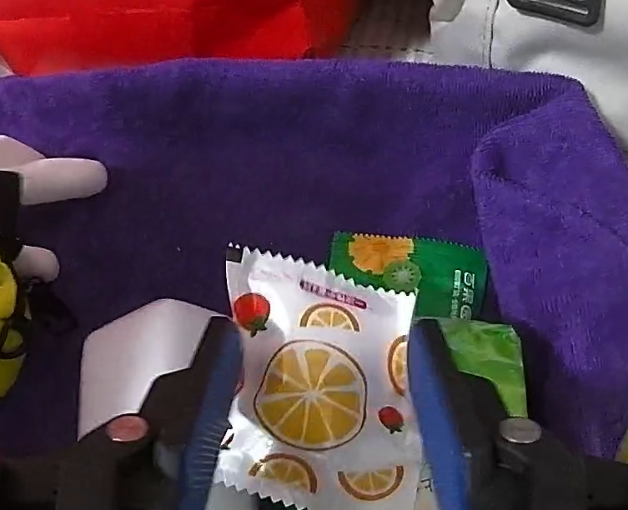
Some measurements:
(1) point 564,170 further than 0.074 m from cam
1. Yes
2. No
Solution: 1.
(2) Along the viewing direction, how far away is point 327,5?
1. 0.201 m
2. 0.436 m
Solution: 1.
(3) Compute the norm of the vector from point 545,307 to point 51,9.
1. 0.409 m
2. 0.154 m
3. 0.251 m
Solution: 3.
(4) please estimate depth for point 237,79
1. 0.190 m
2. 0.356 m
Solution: 1.
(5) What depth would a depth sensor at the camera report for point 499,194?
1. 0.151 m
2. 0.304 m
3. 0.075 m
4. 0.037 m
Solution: 1.
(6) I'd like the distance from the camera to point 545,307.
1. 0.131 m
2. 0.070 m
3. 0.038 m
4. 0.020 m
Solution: 1.
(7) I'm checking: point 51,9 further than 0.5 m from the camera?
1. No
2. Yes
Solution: 1.
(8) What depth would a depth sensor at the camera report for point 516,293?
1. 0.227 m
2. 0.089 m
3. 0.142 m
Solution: 3.
